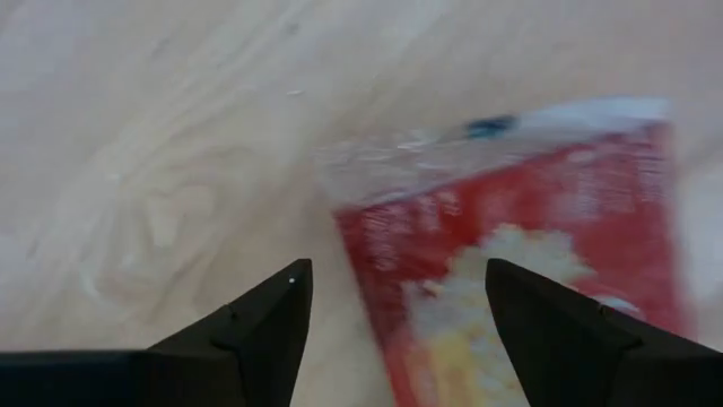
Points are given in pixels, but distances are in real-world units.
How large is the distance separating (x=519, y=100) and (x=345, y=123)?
0.198 feet

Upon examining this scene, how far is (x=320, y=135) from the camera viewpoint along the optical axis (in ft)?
0.415

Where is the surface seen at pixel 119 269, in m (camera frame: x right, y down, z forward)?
(-0.091, 0.023, 0.135)

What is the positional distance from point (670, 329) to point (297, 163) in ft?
0.474

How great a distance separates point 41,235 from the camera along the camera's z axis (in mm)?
132

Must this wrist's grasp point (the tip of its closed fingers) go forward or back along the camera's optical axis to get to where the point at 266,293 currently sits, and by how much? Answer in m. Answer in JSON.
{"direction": "back", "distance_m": 0.028}

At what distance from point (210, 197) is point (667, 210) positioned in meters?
0.157

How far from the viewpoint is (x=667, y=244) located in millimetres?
123

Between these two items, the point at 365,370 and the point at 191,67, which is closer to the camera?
the point at 191,67

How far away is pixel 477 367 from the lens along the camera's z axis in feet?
0.412

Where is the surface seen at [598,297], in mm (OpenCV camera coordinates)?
(79, 30, 123)

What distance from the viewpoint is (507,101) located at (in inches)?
4.94

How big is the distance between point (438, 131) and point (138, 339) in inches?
5.41

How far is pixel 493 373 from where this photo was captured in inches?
4.97

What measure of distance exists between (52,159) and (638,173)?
0.652 feet

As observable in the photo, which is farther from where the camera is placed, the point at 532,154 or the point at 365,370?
the point at 365,370

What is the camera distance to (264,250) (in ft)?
0.440

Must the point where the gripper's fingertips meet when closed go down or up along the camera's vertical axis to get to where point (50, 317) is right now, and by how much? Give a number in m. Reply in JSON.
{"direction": "down", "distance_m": 0.022}

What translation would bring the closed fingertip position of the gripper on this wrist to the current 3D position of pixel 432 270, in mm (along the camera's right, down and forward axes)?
(12, 1, 11)

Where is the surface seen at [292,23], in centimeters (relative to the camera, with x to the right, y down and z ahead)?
(-2.4, -6.1, 11.9)

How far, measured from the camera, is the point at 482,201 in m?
0.117

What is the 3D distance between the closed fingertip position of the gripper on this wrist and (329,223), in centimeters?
3.5

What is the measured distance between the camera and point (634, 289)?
0.124 metres

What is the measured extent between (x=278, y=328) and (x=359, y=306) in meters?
0.065

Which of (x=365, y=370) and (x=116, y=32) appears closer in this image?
(x=116, y=32)
